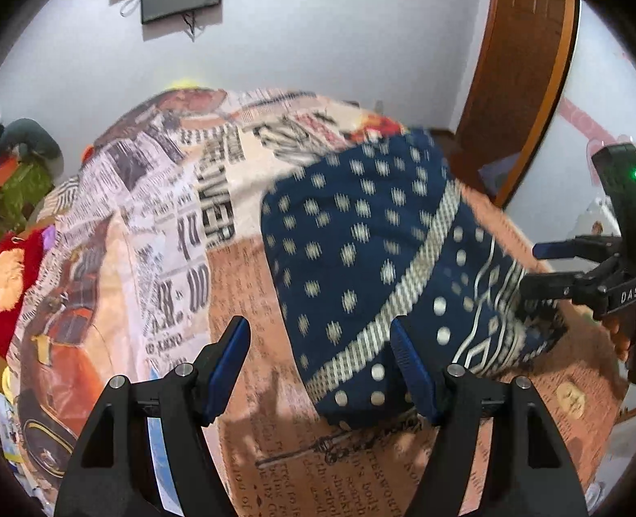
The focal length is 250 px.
cloth visible - True.
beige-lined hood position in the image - Not in the image.
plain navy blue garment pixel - Not in frame.
the bedspread at pixel column 156, row 237 camera distance - 29.2 cm.
the point at column 484, row 180 camera depth - 140.6 cm.
the point at column 418, row 338 depth value - 9.3 cm.
